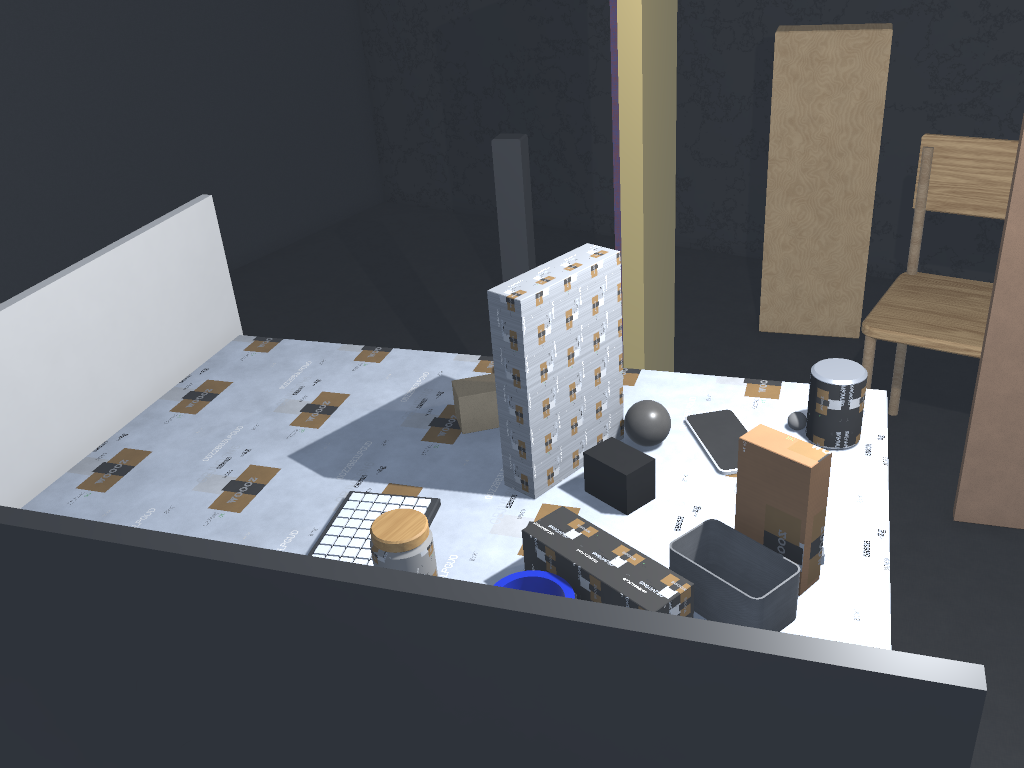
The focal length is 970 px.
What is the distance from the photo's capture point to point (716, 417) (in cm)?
143.4

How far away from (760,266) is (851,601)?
10.263 ft

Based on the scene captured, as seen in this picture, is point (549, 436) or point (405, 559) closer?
point (405, 559)

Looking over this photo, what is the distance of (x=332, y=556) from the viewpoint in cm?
119.4

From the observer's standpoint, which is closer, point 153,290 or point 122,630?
point 122,630

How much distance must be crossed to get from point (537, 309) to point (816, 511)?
400 mm

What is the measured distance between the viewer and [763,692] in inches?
23.25

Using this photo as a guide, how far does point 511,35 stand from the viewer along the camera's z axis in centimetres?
433.1

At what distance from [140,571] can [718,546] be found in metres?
0.663

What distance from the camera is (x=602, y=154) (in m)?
4.334

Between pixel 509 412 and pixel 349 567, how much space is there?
60.4 centimetres

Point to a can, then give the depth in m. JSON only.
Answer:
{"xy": [836, 403], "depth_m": 1.312}

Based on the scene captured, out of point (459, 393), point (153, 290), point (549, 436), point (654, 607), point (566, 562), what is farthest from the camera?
point (153, 290)

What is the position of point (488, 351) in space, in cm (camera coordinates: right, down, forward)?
(-8.6, -11.8, 353.4)

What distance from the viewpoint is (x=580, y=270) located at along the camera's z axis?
123.0 centimetres

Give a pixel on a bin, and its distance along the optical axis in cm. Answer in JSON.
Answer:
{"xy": [739, 570], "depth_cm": 112.0}

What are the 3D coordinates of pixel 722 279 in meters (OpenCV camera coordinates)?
(0.859, -0.426, 3.961)

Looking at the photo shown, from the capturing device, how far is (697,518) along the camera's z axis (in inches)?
48.69

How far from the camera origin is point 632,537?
1.212 m
